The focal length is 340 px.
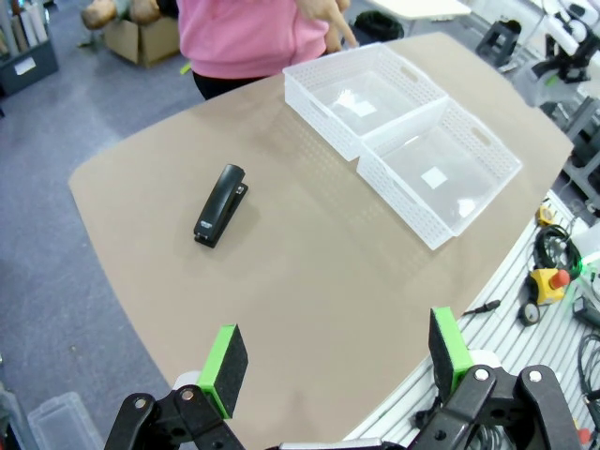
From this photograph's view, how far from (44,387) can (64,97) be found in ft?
6.12

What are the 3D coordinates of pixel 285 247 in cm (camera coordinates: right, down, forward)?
(-2.3, 2.4, 49.9)

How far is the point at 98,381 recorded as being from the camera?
1.09 metres

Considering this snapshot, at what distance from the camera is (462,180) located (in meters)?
0.62

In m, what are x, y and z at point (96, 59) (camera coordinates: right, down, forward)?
(-1.572, -1.310, 2.040)

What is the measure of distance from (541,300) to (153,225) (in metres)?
0.80

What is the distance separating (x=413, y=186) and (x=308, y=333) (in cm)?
32.8

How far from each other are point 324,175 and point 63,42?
3094mm

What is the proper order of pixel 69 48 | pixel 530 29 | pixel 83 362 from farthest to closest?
1. pixel 530 29
2. pixel 69 48
3. pixel 83 362

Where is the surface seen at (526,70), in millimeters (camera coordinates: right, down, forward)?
(420, -298, 486)

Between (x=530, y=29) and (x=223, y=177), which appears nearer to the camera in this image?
(x=223, y=177)

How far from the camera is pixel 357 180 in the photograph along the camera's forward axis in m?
0.58

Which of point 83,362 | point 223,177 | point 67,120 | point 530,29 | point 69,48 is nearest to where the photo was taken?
point 223,177

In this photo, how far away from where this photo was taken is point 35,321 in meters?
1.14

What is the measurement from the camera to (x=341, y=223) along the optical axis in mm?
532

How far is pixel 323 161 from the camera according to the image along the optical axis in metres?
0.59

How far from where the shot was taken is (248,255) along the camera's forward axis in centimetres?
48.3

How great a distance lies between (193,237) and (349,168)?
0.956 feet

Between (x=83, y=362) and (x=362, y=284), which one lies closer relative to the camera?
(x=362, y=284)

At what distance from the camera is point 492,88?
84.6 centimetres

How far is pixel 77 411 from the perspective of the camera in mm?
1003

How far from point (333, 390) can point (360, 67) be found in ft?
2.19

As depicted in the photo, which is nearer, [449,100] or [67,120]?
[449,100]
